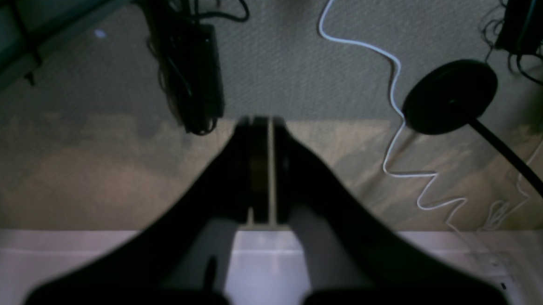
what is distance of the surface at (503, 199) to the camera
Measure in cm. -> 100.0 cm.
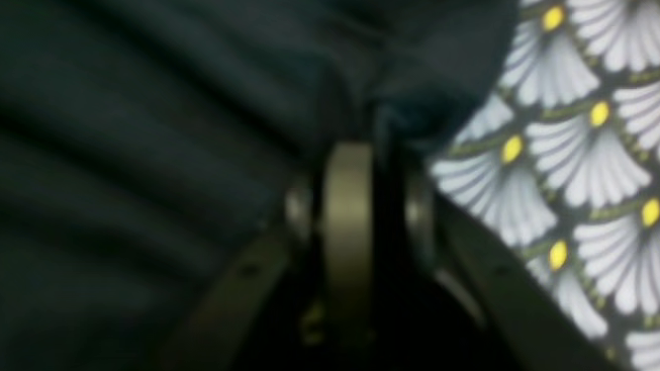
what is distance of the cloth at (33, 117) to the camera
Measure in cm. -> 12.6 cm.
